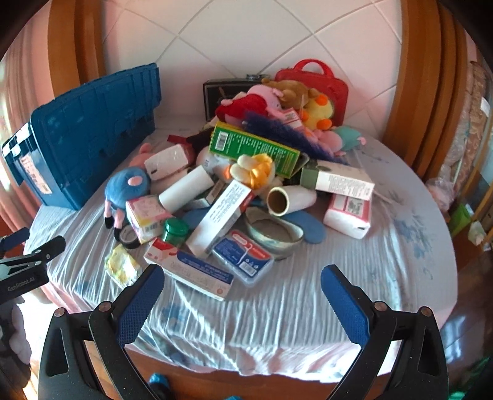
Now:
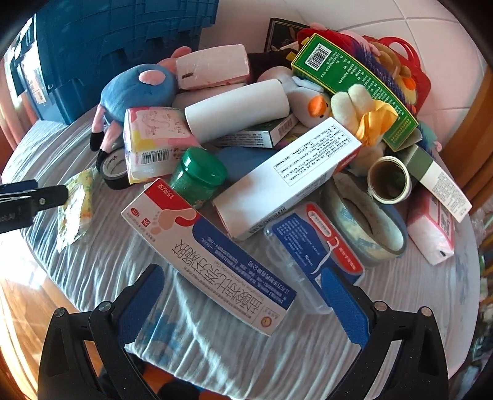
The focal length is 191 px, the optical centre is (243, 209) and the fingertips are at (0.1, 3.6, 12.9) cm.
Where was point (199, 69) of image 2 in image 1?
[159, 166]
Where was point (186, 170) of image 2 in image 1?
[168, 231]
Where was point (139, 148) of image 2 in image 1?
[142, 224]
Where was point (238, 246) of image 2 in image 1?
[199, 259]
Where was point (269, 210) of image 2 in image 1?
[210, 240]
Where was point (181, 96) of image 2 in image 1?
[154, 184]
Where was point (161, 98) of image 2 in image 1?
[143, 190]
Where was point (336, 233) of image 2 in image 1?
[251, 241]
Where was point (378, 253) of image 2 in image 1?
[280, 245]
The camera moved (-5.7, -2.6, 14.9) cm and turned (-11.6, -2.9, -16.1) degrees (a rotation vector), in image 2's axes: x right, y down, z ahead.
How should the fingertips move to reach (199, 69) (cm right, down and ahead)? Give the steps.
Match in image 1: (159, 166)
Lens distortion: too large to triangulate
Estimated depth ≈ 17.9 cm
Right of the camera ≈ -5.4 cm
Down from the camera ≈ -16.9 cm
From the fingertips = (right, down, depth) - fingertips = (-5.4, -16.9, 17.9) - (0.1, 3.6, 12.9) = (-5.5, -20.5, 5.0) cm
Between the fingers? no
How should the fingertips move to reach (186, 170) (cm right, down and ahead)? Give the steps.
Match in image 1: (168, 231)
Lens distortion: small
Corrected for the turn = (168, 231) rotated by (11.6, 2.9, 16.1) degrees = (181, 173)
Shift in x = 181 - 186 = -5 px, too small to triangulate
Estimated depth ≈ 14.2 cm
Right of the camera ≈ -4.4 cm
Down from the camera ≈ -3.1 cm
From the fingertips = (right, down, depth) - fingertips = (-4.4, -3.1, 14.2) - (0.1, 3.6, 12.9) = (-4.5, -6.7, 1.3) cm
Between the fingers? no
